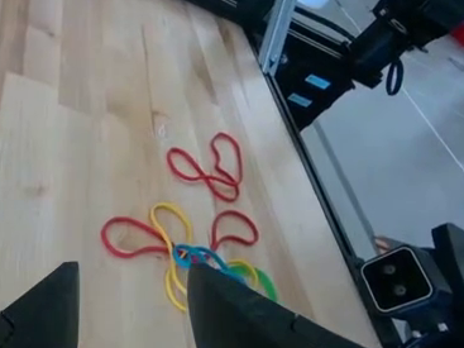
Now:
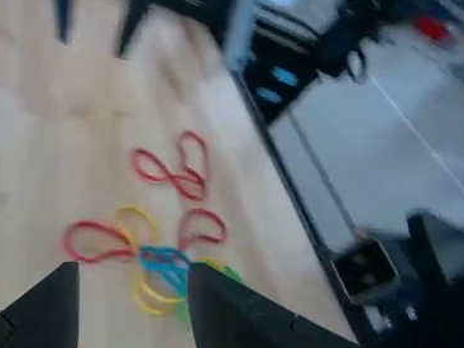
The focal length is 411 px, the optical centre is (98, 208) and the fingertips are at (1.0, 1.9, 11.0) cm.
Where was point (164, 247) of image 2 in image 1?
[197, 246]
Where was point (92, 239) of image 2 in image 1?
[128, 235]
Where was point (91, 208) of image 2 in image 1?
[127, 204]
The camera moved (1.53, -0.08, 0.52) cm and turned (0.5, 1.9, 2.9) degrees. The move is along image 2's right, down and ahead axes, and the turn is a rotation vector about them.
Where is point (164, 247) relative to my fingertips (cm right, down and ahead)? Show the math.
In image 1: (197, 246)
Lens distortion: small
Corrected for the turn = (197, 246) rotated by (-0.5, -1.9, -2.9) degrees = (185, 245)
Disparity in x = 185 - 164 = 21 px
Pixels from centre = 185 - 98 = 87 px
Depth = (focal length * move right - pixels from centre * move ahead) / disparity = (411 * 1.53 - 87 * 0.52) / 21 = (628.83 - 45.24) / 21 = 583.59 / 21 = 27.8 cm
Right of the camera = (x - centre x) * depth / focal length = (164 - 98) * 27.8 / 411 = 4.5 cm
Down from the camera = (y - centre y) * depth / focal length = (247 - 208) * 27.8 / 411 = 2.6 cm
Offset = (right, down, depth) - fingertips = (4.5, 2.6, 27.8) - (1.0, 1.9, 11.0) = (3.5, 0.7, 16.8) cm
Would closing now pinch that exact spot? no
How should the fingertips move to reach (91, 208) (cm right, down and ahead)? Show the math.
In image 1: (127, 204)
Lens distortion: small
Corrected for the turn = (127, 204) rotated by (-0.5, -1.9, -2.9) degrees = (113, 206)
Disparity in x = 113 - 91 = 22 px
Pixels from centre = 113 - 98 = 15 px
Depth = (focal length * move right - pixels from centre * move ahead) / disparity = (411 * 1.53 - 15 * 0.52) / 22 = (628.83 - 7.8) / 22 = 621.03 / 22 = 28.2 cm
Right of the camera = (x - centre x) * depth / focal length = (91 - 98) * 28.2 / 411 = -0.5 cm
Down from the camera = (y - centre y) * depth / focal length = (208 - 208) * 28.2 / 411 = 0.0 cm
Offset = (right, down, depth) - fingertips = (-0.5, 0.0, 28.2) - (1.0, 1.9, 11.0) = (-1.5, -1.9, 17.2) cm
Would closing now pinch that exact spot? no
